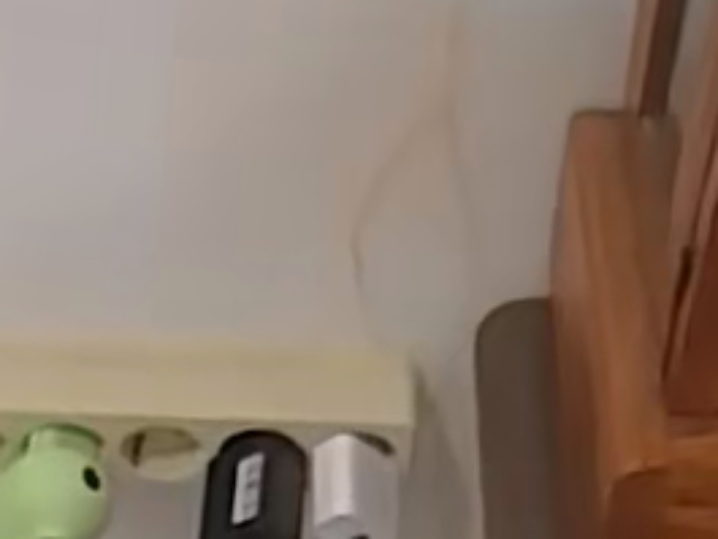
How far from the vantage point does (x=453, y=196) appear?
731 millimetres

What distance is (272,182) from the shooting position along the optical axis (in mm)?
735

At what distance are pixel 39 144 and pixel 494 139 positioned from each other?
199 mm

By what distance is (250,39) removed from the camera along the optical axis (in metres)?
0.67

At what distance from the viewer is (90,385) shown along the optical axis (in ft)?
2.50

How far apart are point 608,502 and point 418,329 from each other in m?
0.24

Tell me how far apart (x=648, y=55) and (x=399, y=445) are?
24.2 centimetres

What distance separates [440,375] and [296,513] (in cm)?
10.9

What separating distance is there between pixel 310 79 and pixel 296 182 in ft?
0.20

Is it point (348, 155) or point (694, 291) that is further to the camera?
point (348, 155)

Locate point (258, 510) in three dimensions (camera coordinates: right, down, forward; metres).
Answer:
(-0.044, 0.105, 0.721)

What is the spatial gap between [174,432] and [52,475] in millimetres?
65

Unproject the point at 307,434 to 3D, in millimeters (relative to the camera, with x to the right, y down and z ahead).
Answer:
(-23, 75, 750)

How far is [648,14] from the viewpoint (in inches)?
23.53

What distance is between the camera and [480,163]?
717 mm

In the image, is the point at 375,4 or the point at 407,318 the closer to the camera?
the point at 375,4

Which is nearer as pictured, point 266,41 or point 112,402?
point 266,41

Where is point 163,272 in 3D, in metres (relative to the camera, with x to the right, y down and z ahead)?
(-0.091, 0.001, 0.769)

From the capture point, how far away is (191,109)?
707mm

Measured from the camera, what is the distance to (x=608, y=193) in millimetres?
639

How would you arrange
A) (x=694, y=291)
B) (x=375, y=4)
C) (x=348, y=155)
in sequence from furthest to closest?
1. (x=348, y=155)
2. (x=375, y=4)
3. (x=694, y=291)

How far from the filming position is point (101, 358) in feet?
2.54

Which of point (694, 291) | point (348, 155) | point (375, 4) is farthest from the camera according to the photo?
point (348, 155)
